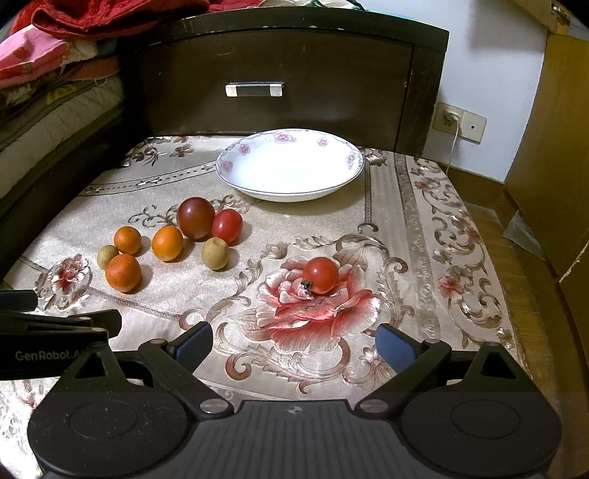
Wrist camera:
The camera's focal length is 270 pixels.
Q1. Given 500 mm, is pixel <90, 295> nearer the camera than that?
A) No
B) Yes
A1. B)

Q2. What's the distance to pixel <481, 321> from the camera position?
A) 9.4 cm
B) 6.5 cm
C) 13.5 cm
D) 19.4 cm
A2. D)

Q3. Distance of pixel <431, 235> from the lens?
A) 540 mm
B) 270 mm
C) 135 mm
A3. B)

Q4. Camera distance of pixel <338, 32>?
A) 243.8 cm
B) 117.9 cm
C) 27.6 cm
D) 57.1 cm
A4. C)

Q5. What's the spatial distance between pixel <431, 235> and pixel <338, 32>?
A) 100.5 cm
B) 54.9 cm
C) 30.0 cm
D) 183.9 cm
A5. C)

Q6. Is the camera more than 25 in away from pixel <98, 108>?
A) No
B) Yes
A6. A)

